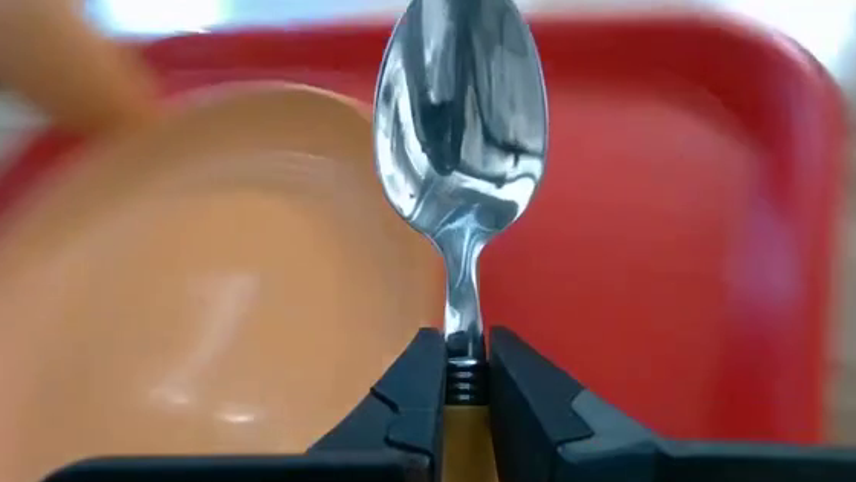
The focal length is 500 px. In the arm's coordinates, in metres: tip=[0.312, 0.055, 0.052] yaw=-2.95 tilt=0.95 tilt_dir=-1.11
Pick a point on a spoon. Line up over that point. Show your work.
Spoon: pixel (460, 110)
Spot straight below the gripper: (463, 350)
Offset right in the picture ≈ 0.009 m
Offset up in the picture ≈ 0.043 m
Picture right, in the arm's axes = (cos(yaw), sin(yaw)) = (cos(-2.95), sin(-2.95)) = (-0.982, -0.190)
Picture up, in the arm's axes = (-sin(yaw), cos(yaw)) = (0.190, -0.982)
Move = offset right × picture right + offset up × picture up = 0.009 × (-0.982, -0.190) + 0.043 × (0.190, -0.982) = (-0.001, -0.044) m
Target = tip + move = (0.312, 0.055) + (-0.001, -0.044) = (0.311, 0.011) m
Length of the move = √((-0.001)² + (-0.044)²) = 0.044 m
Lined up before the move (within 0.02 m)? 0.044 ≥ 0.02, so no
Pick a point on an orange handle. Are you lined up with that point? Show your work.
Orange handle: pixel (470, 475)
Spot straight below the gripper: (463, 350)
Offset right in the picture ≈ 0.002 m
Offset up in the picture ≈ -0.027 m
Picture right, in the arm's axes = (cos(yaw), sin(yaw)) = (cos(-2.95), sin(-2.95)) = (-0.982, -0.190)
Picture up, in the arm's axes = (-sin(yaw), cos(yaw)) = (0.190, -0.982)
Move = offset right × picture right + offset up × picture up = 0.002 × (-0.982, -0.190) + (-0.027) × (0.190, -0.982) = (-0.007, 0.026) m
Target = tip + move = (0.312, 0.055) + (-0.007, 0.026) = (0.305, 0.081) m
Length of the move = √((-0.007)² + 0.026²) = 0.027 m
Lined up (within 0.02 m)? 0.027 ≥ 0.02, so no
